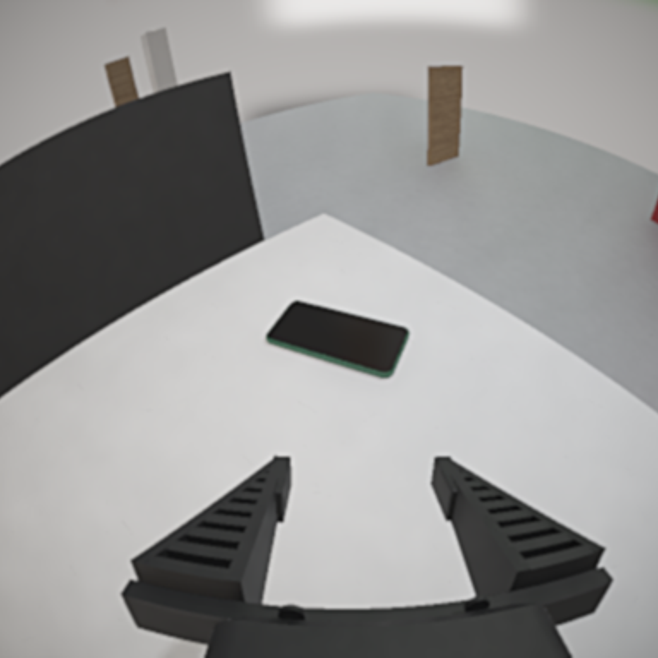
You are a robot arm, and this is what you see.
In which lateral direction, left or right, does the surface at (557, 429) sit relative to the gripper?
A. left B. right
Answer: B
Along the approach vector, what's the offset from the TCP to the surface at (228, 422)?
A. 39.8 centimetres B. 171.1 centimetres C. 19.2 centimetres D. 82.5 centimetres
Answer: C
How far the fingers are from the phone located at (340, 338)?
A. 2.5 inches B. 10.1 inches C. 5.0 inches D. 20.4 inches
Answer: B
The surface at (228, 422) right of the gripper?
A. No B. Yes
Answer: A
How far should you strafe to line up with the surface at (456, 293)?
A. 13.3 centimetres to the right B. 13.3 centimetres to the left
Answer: A
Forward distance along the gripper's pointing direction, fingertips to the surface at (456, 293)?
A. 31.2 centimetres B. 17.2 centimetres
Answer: A
